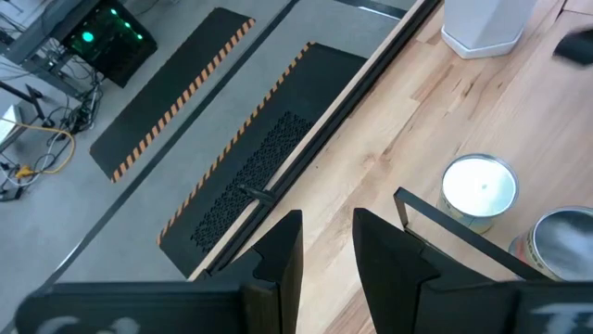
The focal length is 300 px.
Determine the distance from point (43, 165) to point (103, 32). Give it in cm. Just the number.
120.6
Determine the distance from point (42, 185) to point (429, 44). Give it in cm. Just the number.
291.9
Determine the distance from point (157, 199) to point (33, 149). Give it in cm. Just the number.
164.5
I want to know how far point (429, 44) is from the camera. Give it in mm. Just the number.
558
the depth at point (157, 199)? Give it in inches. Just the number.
73.0
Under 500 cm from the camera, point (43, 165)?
yes
